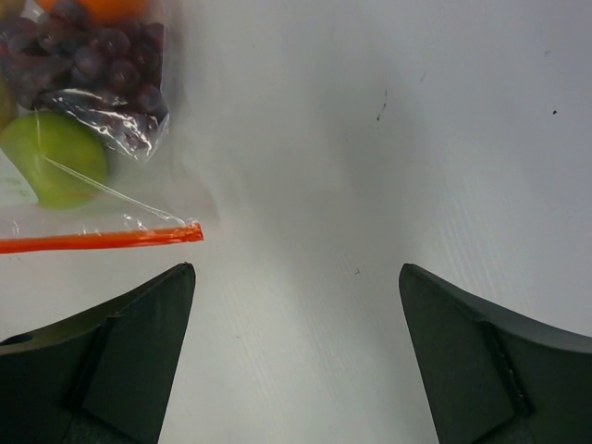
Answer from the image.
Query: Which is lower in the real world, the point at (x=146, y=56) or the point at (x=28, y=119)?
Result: The point at (x=146, y=56).
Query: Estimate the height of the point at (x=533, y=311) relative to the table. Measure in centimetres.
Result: About 0.0 cm.
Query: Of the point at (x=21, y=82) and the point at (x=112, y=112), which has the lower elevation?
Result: The point at (x=112, y=112).
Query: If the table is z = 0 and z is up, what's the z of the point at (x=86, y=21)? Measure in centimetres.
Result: About 5.9 cm.
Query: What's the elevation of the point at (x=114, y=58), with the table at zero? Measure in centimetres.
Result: About 5.3 cm.
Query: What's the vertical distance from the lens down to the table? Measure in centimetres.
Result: About 29.4 cm.
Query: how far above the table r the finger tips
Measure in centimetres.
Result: About 14.9 cm.
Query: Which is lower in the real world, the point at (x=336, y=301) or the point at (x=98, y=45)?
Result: The point at (x=336, y=301).
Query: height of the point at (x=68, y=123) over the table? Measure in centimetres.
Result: About 5.7 cm.
